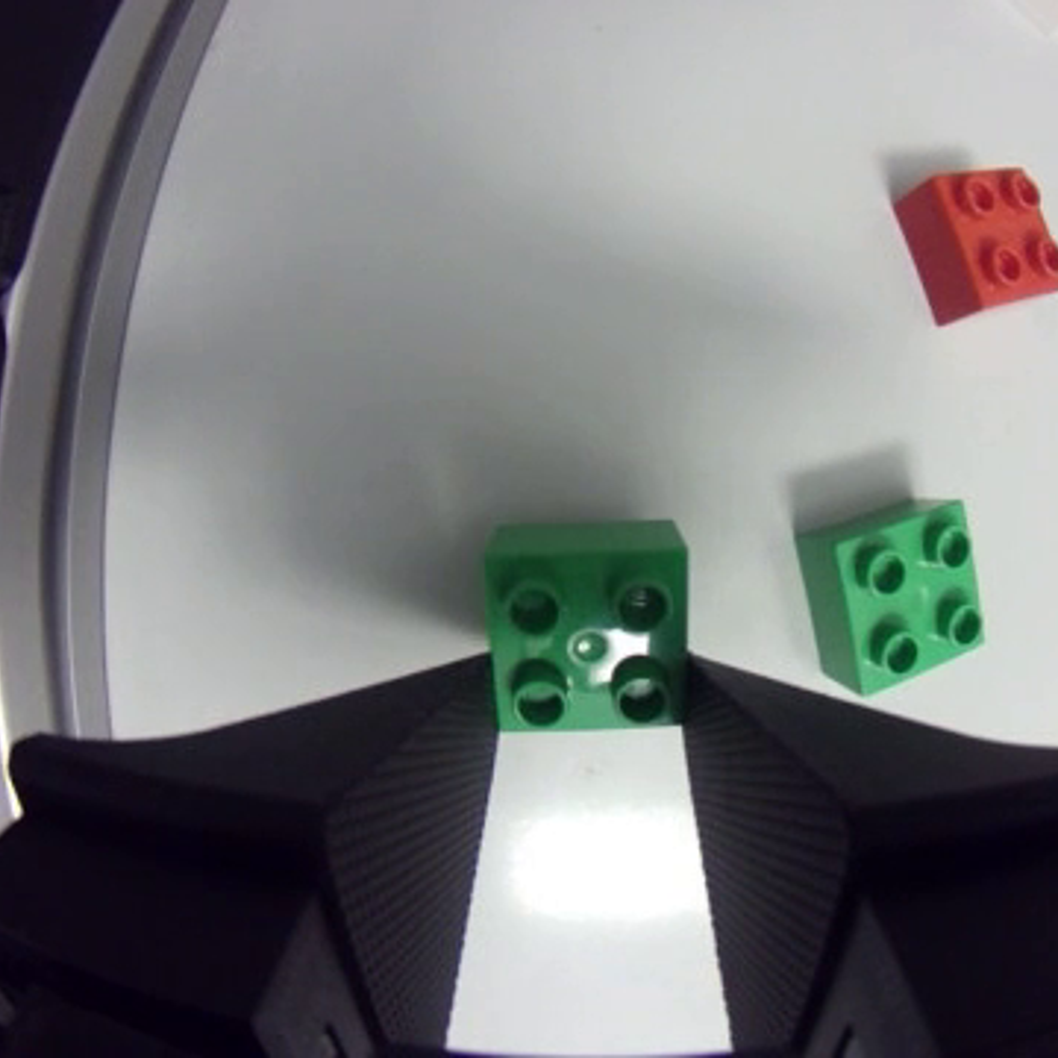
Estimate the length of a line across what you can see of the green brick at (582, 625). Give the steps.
Real size ≈ 3.2 cm
Edge pixels: (489, 628), (686, 623)
Apparent size = √((686 − 489)² + (628 − 623)²) = 197 px
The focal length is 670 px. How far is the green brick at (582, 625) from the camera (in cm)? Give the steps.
Distance = focal length × real size / apparent size = 670 × 3.2 / 197 = 10.9 cm
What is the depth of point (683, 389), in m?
0.132
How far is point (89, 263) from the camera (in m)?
0.101
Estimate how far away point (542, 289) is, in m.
0.128
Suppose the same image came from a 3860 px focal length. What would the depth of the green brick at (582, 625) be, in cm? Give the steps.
Distance = focal length × real size / apparent size = 3860 × 3.2 / 197 = 62.7 cm
